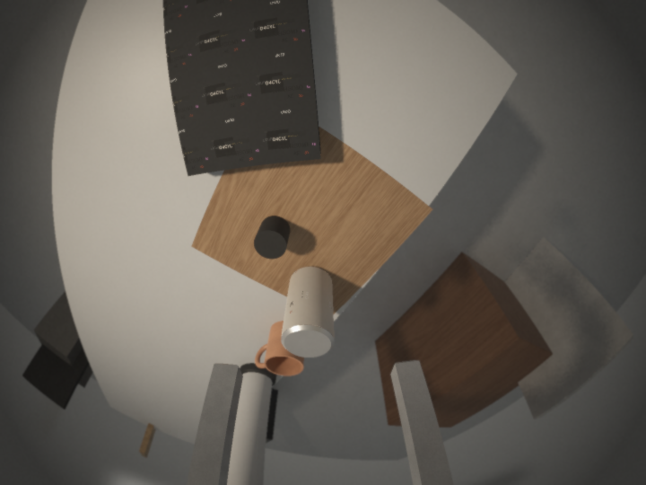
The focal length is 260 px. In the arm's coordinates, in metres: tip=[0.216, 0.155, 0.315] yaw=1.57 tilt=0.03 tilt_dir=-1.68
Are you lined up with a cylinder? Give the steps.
Cylinder: at (272, 237)
Spot straight below the gripper: (320, 192)
Gap right in the picture ≈ -0.059 m
Gap up in the picture ≈ -0.044 m
Picture right, in the arm's axes = (cos(yaw), sin(yaw)) = (cos(1.57), sin(1.57)) = (0.001, 1.000)
Picture up, in the arm's axes = (-sin(yaw), cos(yaw)) = (-1.000, 0.001)
Move = gap right · picture right + gap up · picture up = -0.059 · (0.001, 1.000) + (-0.044) · (-1.000, 0.001) = (0.044, -0.059) m
Target = tip + move = (0.216, 0.155) + (0.044, -0.059) = (0.260, 0.096) m
Length of the move = √(0.044² + (-0.059)²) = 0.074 m
Lined up (within 0.02 m)? 0.074 ≥ 0.02, so no
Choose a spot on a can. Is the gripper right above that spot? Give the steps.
Can: at (309, 313)
Spot straight below the gripper: (320, 192)
Gap right in the picture ≈ -0.013 m
Gap up in the picture ≈ -0.115 m
Picture right, in the arm's axes = (cos(yaw), sin(yaw)) = (cos(1.57), sin(1.57)) = (0.001, 1.000)
Picture up, in the arm's axes = (-sin(yaw), cos(yaw)) = (-1.000, 0.001)
Move = gap right · picture right + gap up · picture up = -0.013 · (0.001, 1.000) + (-0.115) · (-1.000, 0.001) = (0.115, -0.013) m
Target = tip + move = (0.216, 0.155) + (0.115, -0.013) = (0.331, 0.142) m
Length of the move = √(0.115² + (-0.013)²) = 0.116 m
Lined up (within 0.02 m)? 0.116 ≥ 0.02, so no
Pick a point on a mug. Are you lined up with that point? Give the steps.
Mug: at (277, 349)
Spot straight below the gripper: (320, 192)
Gap right in the picture ≈ -0.070 m
Gap up in the picture ≈ -0.242 m
Picture right, in the arm's axes = (cos(yaw), sin(yaw)) = (cos(1.57), sin(1.57)) = (0.001, 1.000)
Picture up, in the arm's axes = (-sin(yaw), cos(yaw)) = (-1.000, 0.001)
Move = gap right · picture right + gap up · picture up = -0.070 · (0.001, 1.000) + (-0.242) · (-1.000, 0.001) = (0.242, -0.070) m
Target = tip + move = (0.216, 0.155) + (0.242, -0.070) = (0.458, 0.085) m
Length of the move = √(0.242² + (-0.070)²) = 0.252 m
Lined up (within 0.02 m)? 0.252 ≥ 0.02, so no
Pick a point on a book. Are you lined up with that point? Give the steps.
Book: at (241, 82)
Spot straight below the gripper: (320, 192)
Gap right in the picture ≈ -0.083 m
Gap up in the picture ≈ 0.140 m
Picture right, in the arm's axes = (cos(yaw), sin(yaw)) = (cos(1.57), sin(1.57)) = (0.001, 1.000)
Picture up, in the arm's axes = (-sin(yaw), cos(yaw)) = (-1.000, 0.001)
Move = gap right · picture right + gap up · picture up = -0.083 · (0.001, 1.000) + 0.140 · (-1.000, 0.001) = (-0.140, -0.083) m
Target = tip + move = (0.216, 0.155) + (-0.140, -0.083) = (0.076, 0.072) m
Length of the move = √((-0.140)² + (-0.083)²) = 0.163 m
Lined up (within 0.02 m)? 0.163 ≥ 0.02, so no
